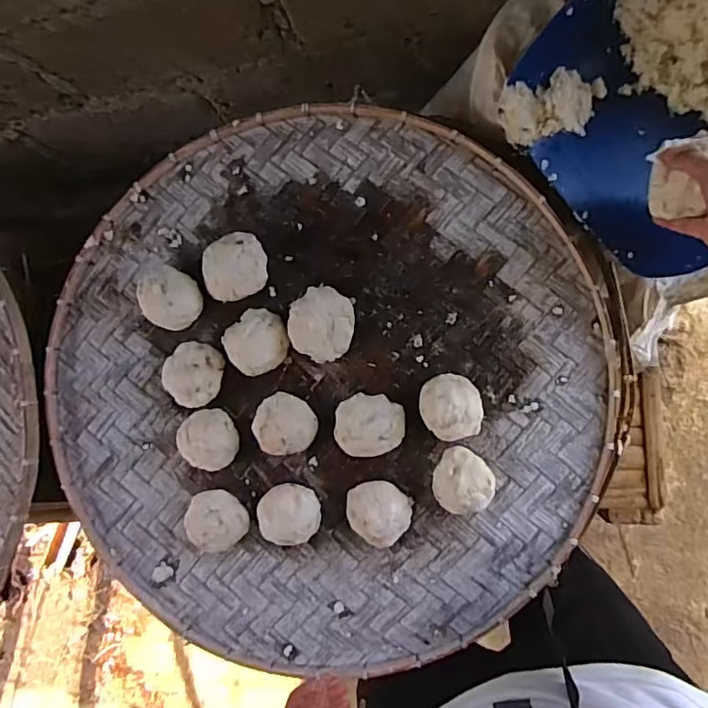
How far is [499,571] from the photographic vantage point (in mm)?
658

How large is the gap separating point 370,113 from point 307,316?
27.8 cm

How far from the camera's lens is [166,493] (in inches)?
28.49

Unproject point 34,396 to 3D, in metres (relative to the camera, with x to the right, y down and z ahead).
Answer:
(-0.436, 0.059, 0.727)

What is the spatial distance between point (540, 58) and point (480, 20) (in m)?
0.150

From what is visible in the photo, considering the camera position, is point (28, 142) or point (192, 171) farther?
point (28, 142)

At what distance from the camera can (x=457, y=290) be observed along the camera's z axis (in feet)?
2.158

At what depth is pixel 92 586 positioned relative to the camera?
1477 millimetres

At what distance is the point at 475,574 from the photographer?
2.168 ft

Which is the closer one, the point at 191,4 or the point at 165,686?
the point at 191,4

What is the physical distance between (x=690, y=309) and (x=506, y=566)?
2.876 feet

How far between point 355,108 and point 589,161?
29.7 centimetres

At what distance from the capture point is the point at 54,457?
0.724 meters

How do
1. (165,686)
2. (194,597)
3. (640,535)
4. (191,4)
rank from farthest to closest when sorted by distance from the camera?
(165,686), (640,535), (194,597), (191,4)

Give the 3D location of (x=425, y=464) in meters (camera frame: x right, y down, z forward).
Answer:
(0.089, 0.137, 0.662)

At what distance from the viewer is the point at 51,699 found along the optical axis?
1.509 meters

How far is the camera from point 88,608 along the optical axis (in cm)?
149.1

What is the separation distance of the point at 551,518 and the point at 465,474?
0.131 meters

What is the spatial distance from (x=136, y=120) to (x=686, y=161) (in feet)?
2.536

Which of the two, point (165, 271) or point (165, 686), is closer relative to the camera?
point (165, 271)

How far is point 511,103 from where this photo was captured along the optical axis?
0.632 meters

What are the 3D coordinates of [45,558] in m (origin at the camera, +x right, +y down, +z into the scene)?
(-0.864, 0.574, 1.489)

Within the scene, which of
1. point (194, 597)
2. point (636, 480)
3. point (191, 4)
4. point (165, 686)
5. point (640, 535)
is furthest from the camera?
point (165, 686)
